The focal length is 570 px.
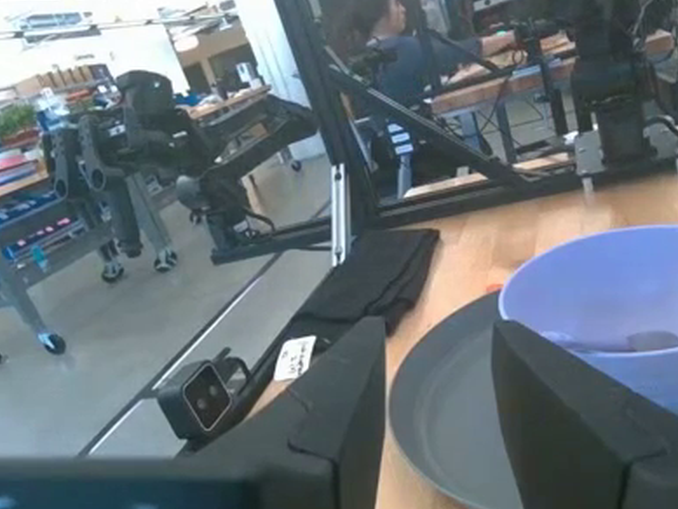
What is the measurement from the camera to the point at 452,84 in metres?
1.941

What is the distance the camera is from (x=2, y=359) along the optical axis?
3.618 m

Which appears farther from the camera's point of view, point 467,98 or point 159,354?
point 159,354

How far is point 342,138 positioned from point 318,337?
345 mm

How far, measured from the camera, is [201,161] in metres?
0.856

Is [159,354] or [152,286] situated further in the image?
[152,286]

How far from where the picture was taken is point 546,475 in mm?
82

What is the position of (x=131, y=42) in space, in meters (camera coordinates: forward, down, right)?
(5.234, -1.877, -1.823)

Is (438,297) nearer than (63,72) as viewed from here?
Yes

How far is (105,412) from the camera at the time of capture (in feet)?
8.249

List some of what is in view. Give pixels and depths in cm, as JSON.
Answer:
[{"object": "bowl", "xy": [647, 311], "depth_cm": 36.5}]

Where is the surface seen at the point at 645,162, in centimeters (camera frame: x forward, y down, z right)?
(66.2, -11.1, 37.3)

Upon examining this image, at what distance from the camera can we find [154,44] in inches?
205.22

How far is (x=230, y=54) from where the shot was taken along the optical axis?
5.148 metres

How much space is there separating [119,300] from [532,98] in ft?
10.355

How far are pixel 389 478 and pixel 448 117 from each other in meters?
1.689

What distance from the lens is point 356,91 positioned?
2.493 ft

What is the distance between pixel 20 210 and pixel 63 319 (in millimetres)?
915
